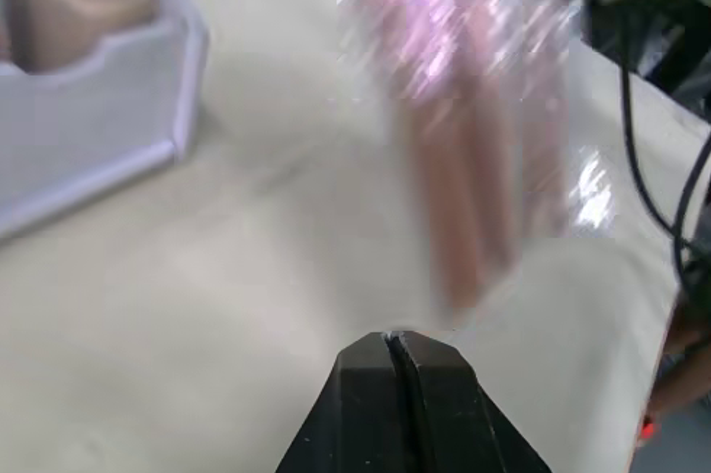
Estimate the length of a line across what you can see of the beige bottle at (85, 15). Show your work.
Actual size ≈ 4.9 cm
Endpoints: (26, 15), (154, 15)
Size in pixels = 154 - 26 = 128 px
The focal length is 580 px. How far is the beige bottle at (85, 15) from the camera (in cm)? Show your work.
Depth = focal length × actual size / size in pixels = 580 × 4.9 / 128 = 22.2 cm
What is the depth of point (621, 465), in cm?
25.9
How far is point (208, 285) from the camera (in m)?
0.24
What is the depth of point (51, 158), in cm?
20.7
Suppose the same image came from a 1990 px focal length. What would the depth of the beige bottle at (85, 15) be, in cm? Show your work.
Depth = focal length × actual size / size in pixels = 1990 × 4.9 / 128 = 76.2 cm
